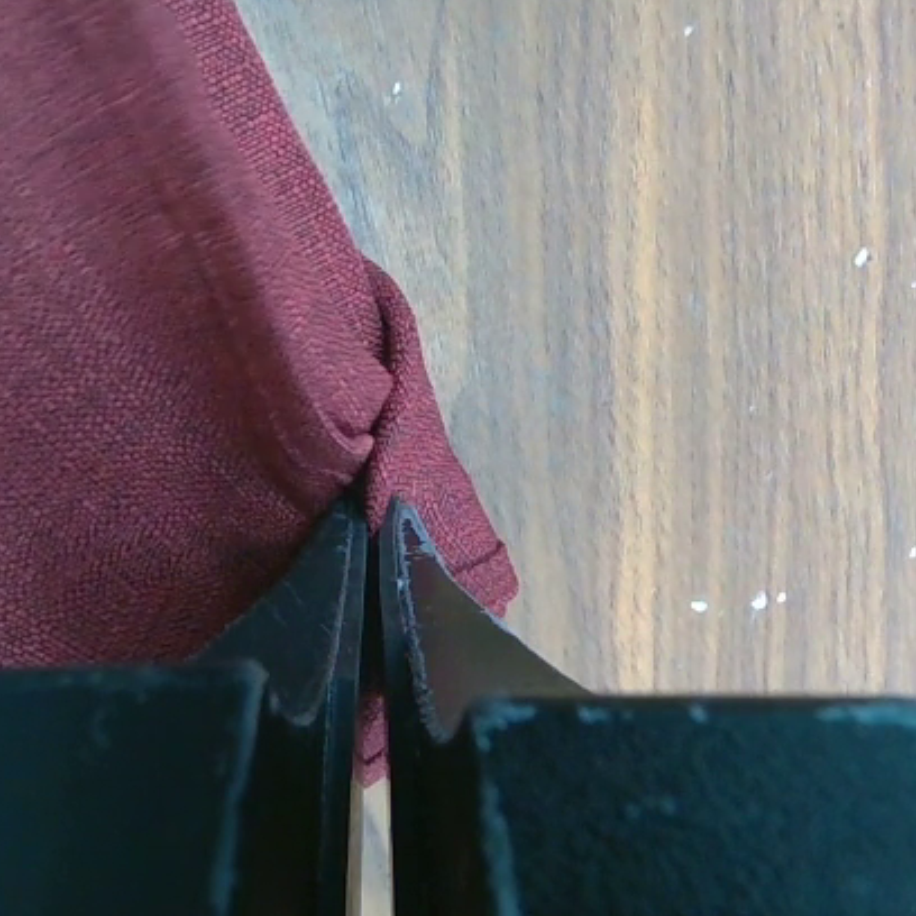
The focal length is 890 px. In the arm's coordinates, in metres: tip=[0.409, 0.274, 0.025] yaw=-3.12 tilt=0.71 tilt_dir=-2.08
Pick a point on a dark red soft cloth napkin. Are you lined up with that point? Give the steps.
Dark red soft cloth napkin: pixel (21, 317)
Spot straight below the gripper: (346, 496)
Offset right in the picture ≈ -0.052 m
Offset up in the picture ≈ 0.038 m
Picture right, in the arm's axes = (cos(yaw), sin(yaw)) = (cos(-3.12), sin(-3.12)) = (-1.000, -0.022)
Picture up, in the arm's axes = (-sin(yaw), cos(yaw)) = (0.022, -1.000)
Move = offset right × picture right + offset up × picture up = -0.052 × (-1.000, -0.022) + 0.038 × (0.022, -1.000) = (0.053, -0.037) m
Goal = tip + move = (0.409, 0.274) + (0.053, -0.037) = (0.462, 0.237) m
Length of the move = √(0.053² + (-0.037)²) = 0.065 m
Lined up (within 0.02 m)? 0.065 ≥ 0.02, so no
